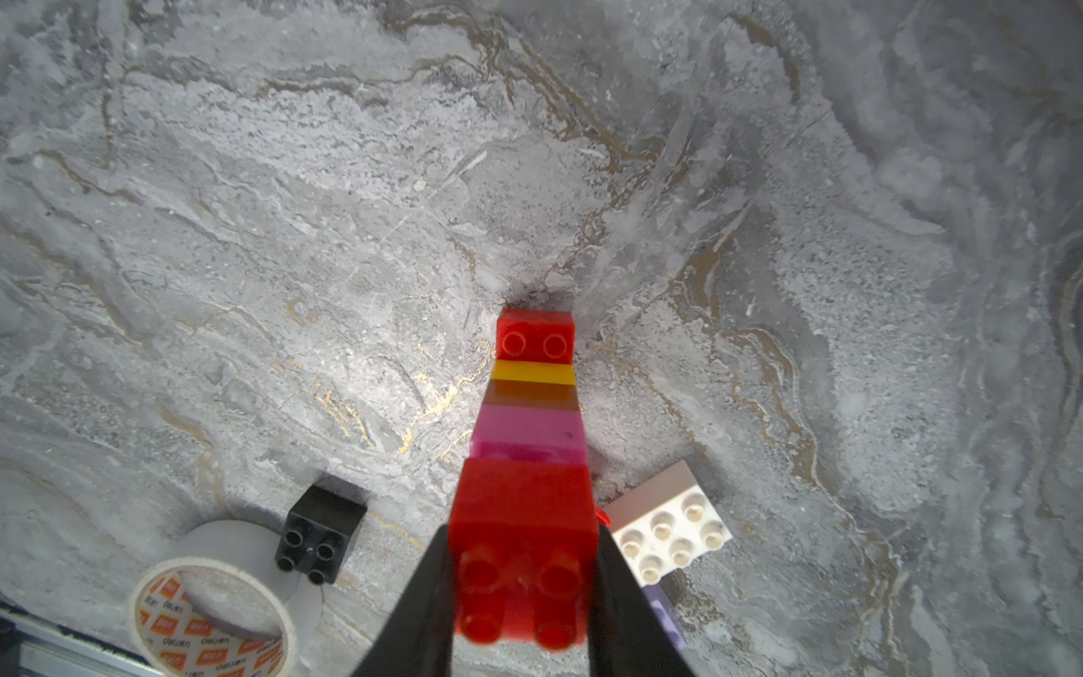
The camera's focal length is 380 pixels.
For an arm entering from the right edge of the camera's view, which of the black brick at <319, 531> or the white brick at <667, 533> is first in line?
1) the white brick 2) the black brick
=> 1
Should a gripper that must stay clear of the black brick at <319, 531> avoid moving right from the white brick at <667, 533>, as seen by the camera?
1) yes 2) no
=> 2
